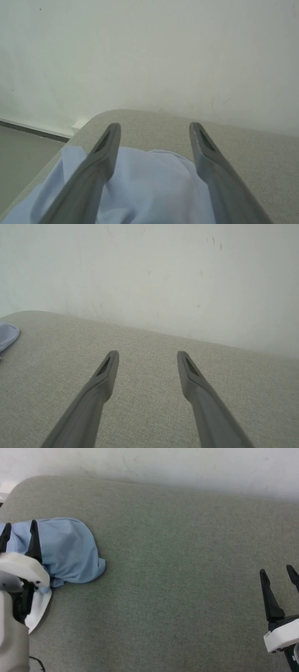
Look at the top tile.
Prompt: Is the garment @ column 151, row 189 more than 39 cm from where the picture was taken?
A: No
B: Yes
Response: A: No

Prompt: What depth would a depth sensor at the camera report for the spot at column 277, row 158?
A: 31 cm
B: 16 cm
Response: A: 31 cm

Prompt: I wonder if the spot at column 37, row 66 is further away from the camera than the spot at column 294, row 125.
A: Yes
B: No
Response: A: Yes

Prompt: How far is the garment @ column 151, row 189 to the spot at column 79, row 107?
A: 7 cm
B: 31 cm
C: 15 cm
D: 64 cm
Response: D: 64 cm

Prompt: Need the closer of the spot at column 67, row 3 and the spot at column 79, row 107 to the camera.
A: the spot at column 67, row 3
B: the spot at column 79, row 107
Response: A: the spot at column 67, row 3

